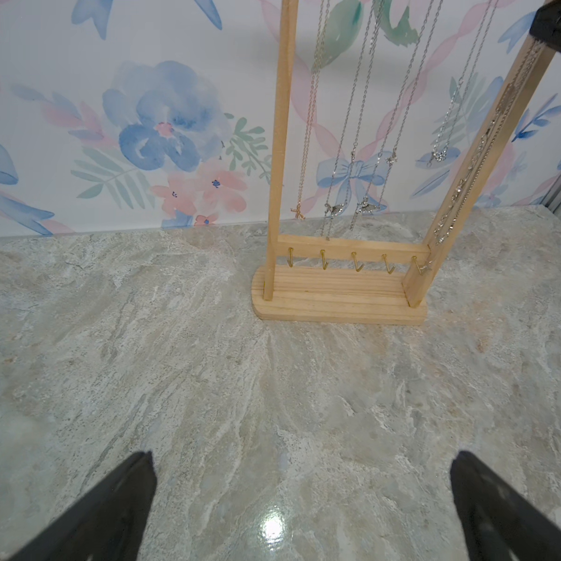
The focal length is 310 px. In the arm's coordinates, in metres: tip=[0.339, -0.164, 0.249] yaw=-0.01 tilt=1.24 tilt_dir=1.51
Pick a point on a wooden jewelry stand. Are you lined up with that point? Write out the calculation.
Wooden jewelry stand: pixel (292, 293)
Where the gripper would land if lowered vertically: (271, 555)
Error right in the image ≈ 0.012 m
Error up in the image ≈ 0.266 m
Image right, in the arm's axes = (cos(yaw), sin(yaw)) = (cos(-0.01), sin(-0.01)) = (1.000, -0.010)
Image up, in the arm's axes = (-sin(yaw), cos(yaw)) = (0.010, 1.000)
Move = error right × image right + error up × image up = 0.012 × (1.000, -0.010) + 0.266 × (0.010, 1.000) = (0.015, 0.266) m
Goal = tip + move = (0.339, -0.164) + (0.015, 0.266) = (0.354, 0.102) m
Distance to move = √(0.015² + 0.266²) = 0.266 m
Lined up (within 0.02 m)? 0.266 ≥ 0.02, so no
